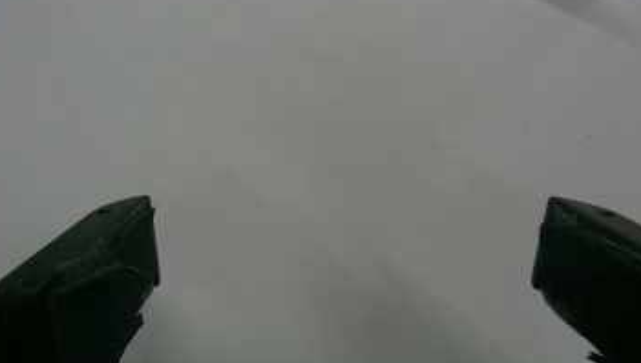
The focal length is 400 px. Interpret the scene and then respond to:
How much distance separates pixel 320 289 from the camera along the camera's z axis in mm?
140

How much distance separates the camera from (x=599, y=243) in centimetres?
7.2

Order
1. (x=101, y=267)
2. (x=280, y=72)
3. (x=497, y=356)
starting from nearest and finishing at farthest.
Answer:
(x=101, y=267)
(x=497, y=356)
(x=280, y=72)

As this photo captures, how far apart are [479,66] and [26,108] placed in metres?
0.20

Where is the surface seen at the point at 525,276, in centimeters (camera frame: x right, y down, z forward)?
(7.4, 3.4, 14.4)

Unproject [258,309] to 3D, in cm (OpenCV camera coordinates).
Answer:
(-2.2, 4.5, 13.7)

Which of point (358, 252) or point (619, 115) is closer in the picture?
point (358, 252)

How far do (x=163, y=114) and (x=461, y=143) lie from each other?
127 mm

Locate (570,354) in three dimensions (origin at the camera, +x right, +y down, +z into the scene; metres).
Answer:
(0.084, 0.058, 0.134)

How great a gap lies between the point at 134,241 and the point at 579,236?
86 millimetres

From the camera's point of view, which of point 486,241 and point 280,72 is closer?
point 486,241

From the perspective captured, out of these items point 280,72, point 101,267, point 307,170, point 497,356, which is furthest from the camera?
point 280,72

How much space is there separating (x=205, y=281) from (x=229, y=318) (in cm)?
1.6

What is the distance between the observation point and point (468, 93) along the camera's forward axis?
17.7cm

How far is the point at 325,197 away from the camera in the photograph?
0.508 feet

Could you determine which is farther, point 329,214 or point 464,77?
point 464,77

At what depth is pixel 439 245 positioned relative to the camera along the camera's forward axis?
14.8cm

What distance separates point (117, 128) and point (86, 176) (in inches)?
0.94

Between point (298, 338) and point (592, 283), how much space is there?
3.52 inches

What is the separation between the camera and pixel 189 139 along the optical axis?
0.17 metres

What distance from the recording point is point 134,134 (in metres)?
0.17

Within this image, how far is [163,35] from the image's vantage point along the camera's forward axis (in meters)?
0.19

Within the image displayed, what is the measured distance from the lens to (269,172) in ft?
0.52
